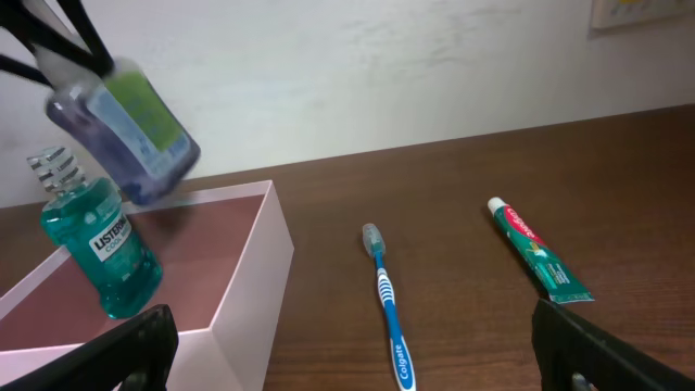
The surface at (305, 24) vs the surface at (521, 215): is the first one nearer the camera?
1. No 2. Yes
1

The surface at (207, 42) vs the surface at (154, 217): is the first one nearer the camera?
1. Yes 2. No
2

The surface at (23, 257) vs the surface at (213, 252): is the first one nearer the camera?
1. Yes 2. No
2

Calculate the distance from the surface at (23, 257) to the surface at (305, 24).
1. 113.1 centimetres 2. 25.6 centimetres 3. 237.7 centimetres 4. 53.8 centimetres
4

Tell me the distance from the camera to the surface at (270, 122).
1. 60.4 centimetres 2. 12.7 centimetres 3. 27.7 centimetres 4. 5.8 centimetres
1

